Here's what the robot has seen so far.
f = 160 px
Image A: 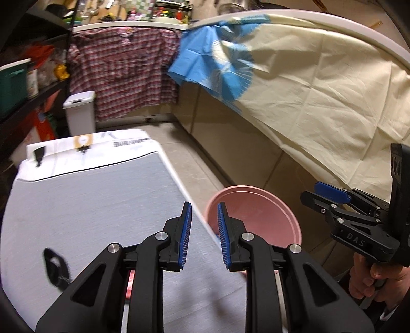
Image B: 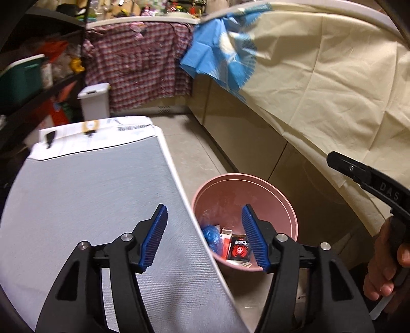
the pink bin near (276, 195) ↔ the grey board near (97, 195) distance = 41.6 cm.
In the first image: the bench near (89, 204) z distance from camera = 23.6 cm.
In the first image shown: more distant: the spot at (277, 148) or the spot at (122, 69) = The spot at (122, 69).
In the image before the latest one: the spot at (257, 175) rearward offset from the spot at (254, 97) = 13.9 cm.
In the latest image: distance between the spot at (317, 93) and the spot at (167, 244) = 41.5 cm.
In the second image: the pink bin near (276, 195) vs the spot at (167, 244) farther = The pink bin near (276, 195).
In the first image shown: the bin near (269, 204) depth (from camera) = 42.2 cm.
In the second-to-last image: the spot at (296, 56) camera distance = 29.2 cm.
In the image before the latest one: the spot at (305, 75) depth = 30.2 cm.
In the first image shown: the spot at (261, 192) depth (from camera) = 42.6 cm.
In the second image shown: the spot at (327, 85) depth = 23.3 cm.
